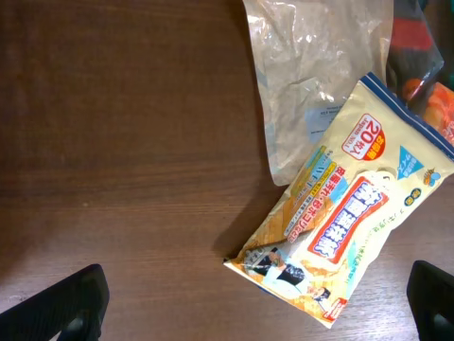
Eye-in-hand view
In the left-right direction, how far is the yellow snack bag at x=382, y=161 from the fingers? It's 11.0 cm to the right.
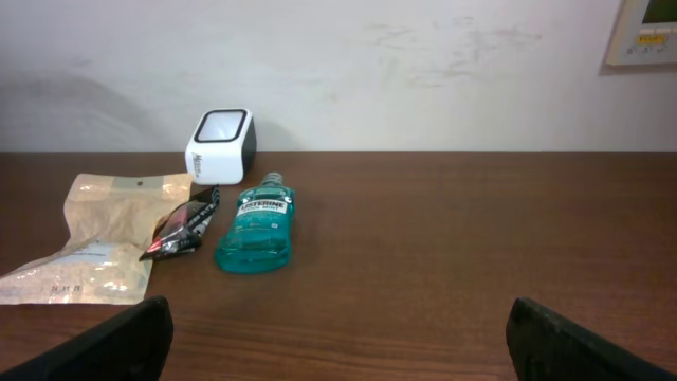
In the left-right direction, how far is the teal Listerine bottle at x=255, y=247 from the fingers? It's 8.4 cm to the left.
